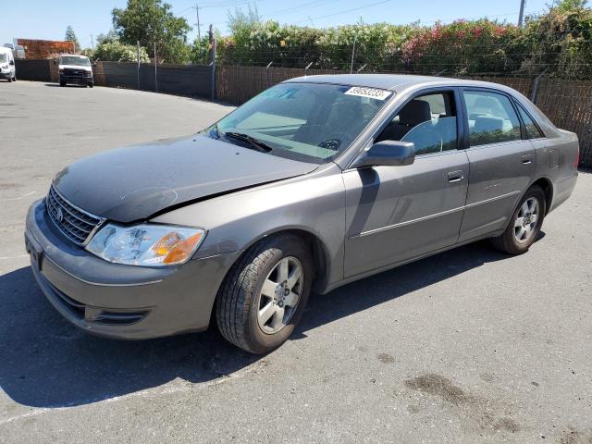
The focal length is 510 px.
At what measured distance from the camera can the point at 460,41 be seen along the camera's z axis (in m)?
14.7

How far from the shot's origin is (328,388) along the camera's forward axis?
112 inches

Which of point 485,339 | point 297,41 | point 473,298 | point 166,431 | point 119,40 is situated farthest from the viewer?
point 119,40

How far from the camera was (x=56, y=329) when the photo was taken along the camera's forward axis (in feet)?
10.5

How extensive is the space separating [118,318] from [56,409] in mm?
529

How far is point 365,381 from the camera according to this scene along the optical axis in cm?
293

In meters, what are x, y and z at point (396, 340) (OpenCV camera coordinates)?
(0.67, 0.80, 3.39)

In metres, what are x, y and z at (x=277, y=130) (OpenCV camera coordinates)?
(-0.14, -0.69, 3.84)

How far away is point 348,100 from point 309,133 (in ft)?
1.39

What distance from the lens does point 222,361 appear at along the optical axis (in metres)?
3.02

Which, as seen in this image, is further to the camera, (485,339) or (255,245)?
(485,339)

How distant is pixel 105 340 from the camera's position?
3.12 metres

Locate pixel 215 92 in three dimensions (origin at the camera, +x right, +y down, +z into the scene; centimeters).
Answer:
(-391, -636, 2473)

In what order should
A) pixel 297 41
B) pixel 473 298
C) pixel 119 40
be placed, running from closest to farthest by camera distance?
pixel 473 298 < pixel 297 41 < pixel 119 40

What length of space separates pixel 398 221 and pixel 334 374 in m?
1.20

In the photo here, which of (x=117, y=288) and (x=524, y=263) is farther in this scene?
(x=524, y=263)

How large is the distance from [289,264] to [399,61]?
15.3m

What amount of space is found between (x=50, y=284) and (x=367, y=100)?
8.00ft

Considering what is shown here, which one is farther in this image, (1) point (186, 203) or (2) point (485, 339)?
(2) point (485, 339)

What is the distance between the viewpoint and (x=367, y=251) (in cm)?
346

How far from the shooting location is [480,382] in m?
3.00

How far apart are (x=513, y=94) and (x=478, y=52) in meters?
10.5

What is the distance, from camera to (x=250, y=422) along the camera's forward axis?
8.32 feet
